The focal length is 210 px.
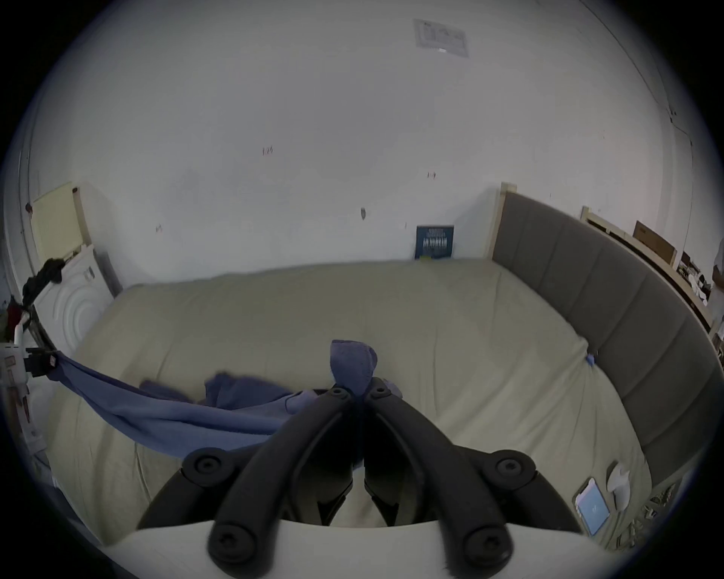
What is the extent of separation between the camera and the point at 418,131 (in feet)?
2.068

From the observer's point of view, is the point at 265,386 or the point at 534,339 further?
the point at 534,339

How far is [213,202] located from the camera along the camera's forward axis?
2.243 ft

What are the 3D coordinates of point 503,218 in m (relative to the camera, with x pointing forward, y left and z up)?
(0.723, -0.581, 0.291)

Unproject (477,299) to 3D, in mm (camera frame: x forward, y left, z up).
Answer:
(578, -345, -30)

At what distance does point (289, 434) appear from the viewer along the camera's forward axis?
60 millimetres

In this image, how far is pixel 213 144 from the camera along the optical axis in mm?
558

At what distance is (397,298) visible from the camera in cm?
61.7

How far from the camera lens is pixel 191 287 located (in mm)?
720

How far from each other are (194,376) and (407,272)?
0.721m

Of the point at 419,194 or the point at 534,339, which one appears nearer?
the point at 534,339

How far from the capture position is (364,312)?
57.2 cm

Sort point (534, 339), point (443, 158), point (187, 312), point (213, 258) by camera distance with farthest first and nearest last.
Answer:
1. point (213, 258)
2. point (443, 158)
3. point (187, 312)
4. point (534, 339)

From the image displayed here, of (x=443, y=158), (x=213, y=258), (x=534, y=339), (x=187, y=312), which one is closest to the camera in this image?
(x=534, y=339)

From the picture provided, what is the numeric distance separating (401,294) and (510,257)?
19.33 inches

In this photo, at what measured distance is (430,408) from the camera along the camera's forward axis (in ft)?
1.095

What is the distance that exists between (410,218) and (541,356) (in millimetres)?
674

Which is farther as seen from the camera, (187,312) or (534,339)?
(187,312)

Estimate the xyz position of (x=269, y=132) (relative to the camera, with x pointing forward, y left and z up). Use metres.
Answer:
(0.580, 0.331, 0.561)

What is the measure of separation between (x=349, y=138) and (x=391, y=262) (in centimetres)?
49.7

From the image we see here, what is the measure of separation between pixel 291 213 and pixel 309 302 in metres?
0.381

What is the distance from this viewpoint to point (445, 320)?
52.2 cm

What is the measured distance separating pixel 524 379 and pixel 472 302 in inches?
11.00
